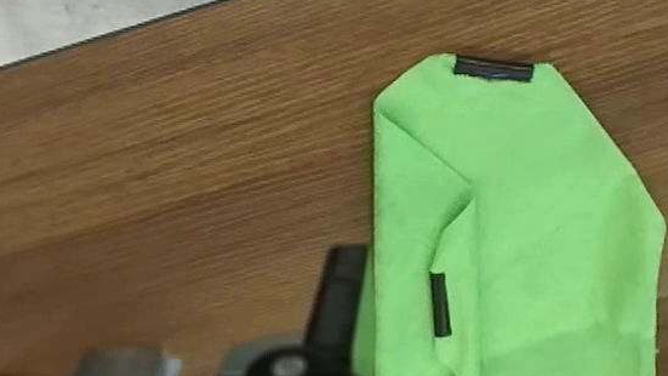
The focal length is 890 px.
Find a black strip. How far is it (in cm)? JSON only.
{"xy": [437, 277], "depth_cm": 57.7}
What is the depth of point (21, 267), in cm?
55.0
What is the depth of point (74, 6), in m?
1.14
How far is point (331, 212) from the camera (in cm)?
57.0
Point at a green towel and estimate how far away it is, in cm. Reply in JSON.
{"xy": [518, 210], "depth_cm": 57.5}
